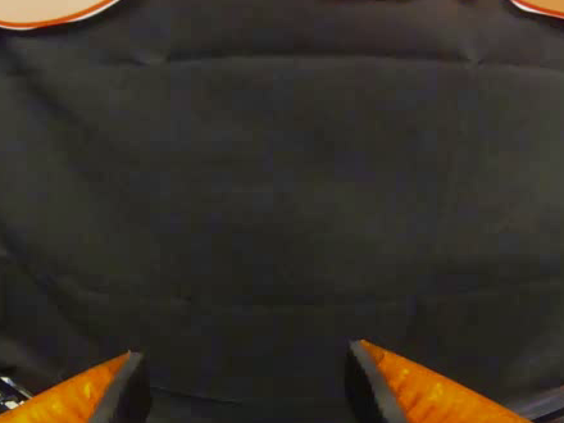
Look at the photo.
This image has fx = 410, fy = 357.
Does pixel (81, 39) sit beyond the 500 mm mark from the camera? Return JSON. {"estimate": false}
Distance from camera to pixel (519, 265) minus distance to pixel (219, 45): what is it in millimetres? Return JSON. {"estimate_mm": 182}
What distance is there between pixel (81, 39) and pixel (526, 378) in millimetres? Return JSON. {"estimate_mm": 1119}
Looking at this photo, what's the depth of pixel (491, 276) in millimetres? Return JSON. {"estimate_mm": 577}
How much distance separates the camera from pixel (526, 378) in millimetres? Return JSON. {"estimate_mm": 767}
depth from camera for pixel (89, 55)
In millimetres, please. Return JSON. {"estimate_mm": 388}
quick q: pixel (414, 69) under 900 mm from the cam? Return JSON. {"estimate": true}
